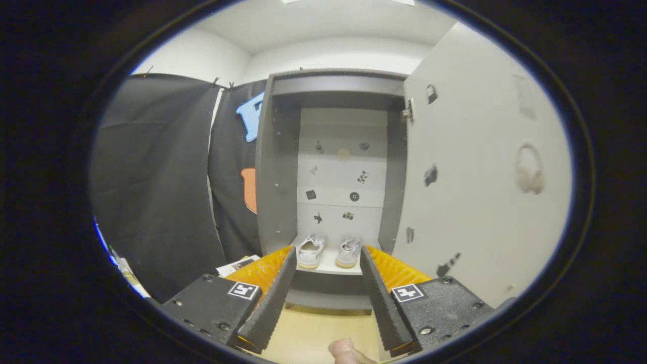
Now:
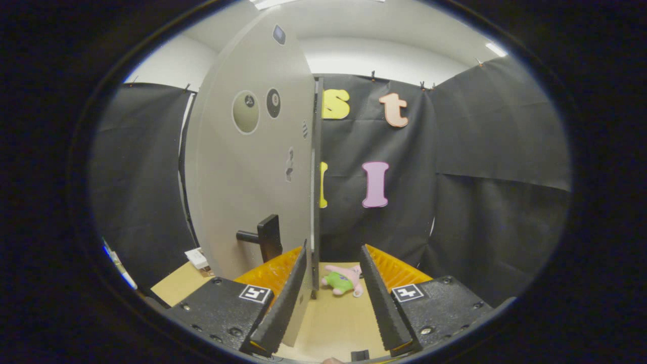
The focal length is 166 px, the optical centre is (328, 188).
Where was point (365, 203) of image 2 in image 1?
hidden
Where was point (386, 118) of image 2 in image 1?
hidden
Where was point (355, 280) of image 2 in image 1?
hidden
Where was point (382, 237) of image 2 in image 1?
hidden
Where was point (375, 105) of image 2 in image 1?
hidden
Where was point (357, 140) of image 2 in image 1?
hidden
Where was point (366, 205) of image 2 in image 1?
hidden
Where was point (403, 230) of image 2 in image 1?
hidden
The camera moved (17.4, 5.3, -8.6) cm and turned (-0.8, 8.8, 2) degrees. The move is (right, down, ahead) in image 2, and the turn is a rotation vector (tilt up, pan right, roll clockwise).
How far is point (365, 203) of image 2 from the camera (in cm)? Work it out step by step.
Match in image 1: hidden, so can't triangulate
Depth ≈ 99.7 cm
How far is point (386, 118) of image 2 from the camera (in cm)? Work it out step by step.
Match in image 1: hidden, so can't triangulate
Depth ≈ 92.0 cm
